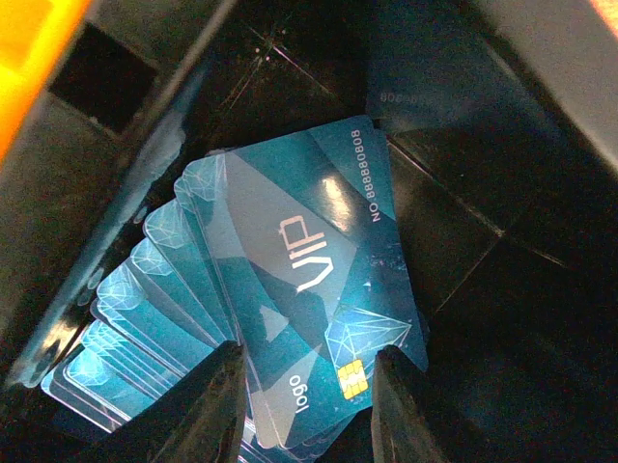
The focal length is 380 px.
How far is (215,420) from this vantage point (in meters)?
0.073

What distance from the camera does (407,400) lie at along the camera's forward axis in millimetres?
68

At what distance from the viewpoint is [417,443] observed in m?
0.062

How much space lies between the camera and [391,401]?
0.080 metres

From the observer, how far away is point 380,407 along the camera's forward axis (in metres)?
0.090

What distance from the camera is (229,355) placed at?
0.271 feet

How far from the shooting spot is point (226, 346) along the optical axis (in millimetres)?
86

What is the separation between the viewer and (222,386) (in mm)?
75
